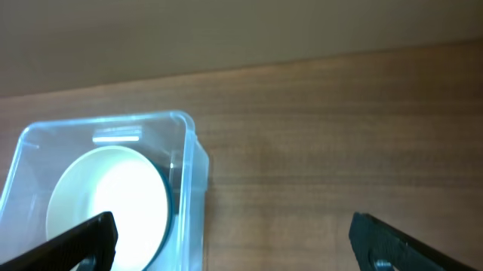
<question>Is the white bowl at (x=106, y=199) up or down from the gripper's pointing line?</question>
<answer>down</answer>
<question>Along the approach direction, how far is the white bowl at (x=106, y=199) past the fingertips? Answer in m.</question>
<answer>roughly 0.248 m</answer>
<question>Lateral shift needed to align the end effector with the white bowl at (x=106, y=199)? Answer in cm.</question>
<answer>left 22.2 cm</answer>
